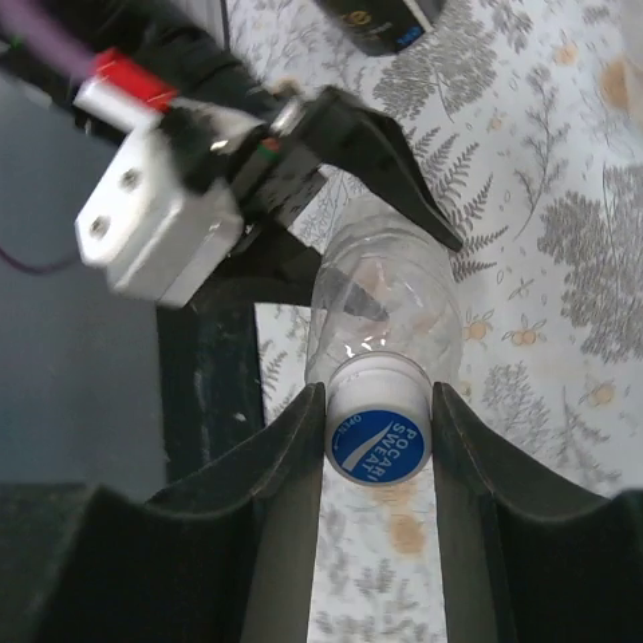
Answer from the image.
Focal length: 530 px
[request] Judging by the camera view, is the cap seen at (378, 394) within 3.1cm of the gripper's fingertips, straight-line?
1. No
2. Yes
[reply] 2. Yes
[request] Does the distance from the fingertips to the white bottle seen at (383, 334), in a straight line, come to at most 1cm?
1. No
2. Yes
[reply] 1. No
